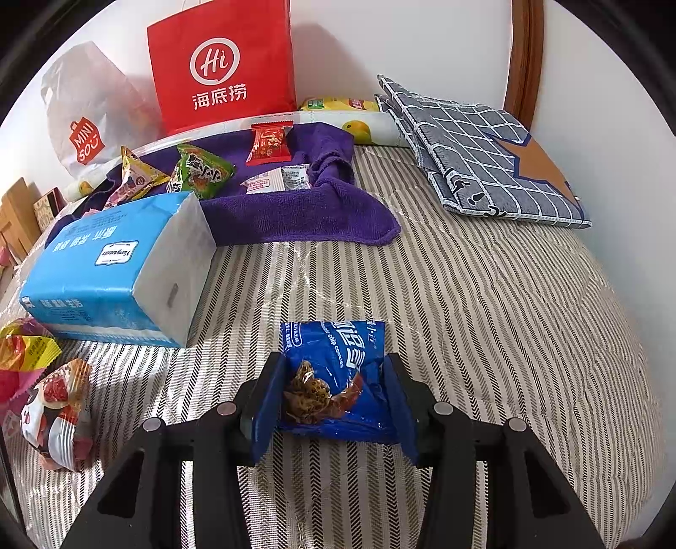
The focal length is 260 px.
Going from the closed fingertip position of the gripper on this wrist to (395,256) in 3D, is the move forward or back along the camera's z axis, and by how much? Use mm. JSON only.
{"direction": "forward", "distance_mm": 48}

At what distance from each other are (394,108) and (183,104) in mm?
337

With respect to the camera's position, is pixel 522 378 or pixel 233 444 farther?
pixel 522 378

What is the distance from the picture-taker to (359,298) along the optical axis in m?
0.15

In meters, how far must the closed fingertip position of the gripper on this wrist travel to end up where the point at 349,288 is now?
0.05

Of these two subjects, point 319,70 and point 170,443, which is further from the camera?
point 319,70

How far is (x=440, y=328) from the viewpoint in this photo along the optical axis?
0.14 meters

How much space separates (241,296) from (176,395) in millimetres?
72

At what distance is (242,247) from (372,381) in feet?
0.44

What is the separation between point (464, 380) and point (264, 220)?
16.0cm

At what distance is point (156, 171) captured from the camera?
10.11 inches

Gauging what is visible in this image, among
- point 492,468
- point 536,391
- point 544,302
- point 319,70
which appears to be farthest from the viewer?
point 319,70

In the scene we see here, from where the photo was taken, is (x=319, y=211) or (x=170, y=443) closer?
(x=170, y=443)

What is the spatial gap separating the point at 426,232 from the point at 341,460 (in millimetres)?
173

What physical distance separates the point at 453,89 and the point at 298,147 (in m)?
0.39

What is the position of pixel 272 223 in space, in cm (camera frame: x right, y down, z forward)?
(-4.3, -4.9, 17.3)

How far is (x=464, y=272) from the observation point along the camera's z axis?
168 mm

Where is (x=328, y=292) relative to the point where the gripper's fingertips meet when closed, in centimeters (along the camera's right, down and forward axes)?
(-0.4, -3.7, 2.6)

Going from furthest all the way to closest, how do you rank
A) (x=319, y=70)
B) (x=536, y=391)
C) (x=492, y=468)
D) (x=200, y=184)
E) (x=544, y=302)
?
(x=319, y=70) → (x=200, y=184) → (x=544, y=302) → (x=536, y=391) → (x=492, y=468)

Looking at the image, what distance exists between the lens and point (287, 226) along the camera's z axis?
176mm

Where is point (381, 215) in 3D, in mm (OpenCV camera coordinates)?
(35, -58, 184)

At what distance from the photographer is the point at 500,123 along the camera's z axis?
0.30m

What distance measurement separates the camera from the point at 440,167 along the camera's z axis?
0.696 feet

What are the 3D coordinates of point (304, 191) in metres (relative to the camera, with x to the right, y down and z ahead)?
(-0.020, -0.067, 0.161)

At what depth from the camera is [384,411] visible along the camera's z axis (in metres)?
0.10

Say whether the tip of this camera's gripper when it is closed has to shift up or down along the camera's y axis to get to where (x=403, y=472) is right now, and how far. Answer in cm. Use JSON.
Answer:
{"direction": "down", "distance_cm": 4.1}

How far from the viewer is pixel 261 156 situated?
274mm
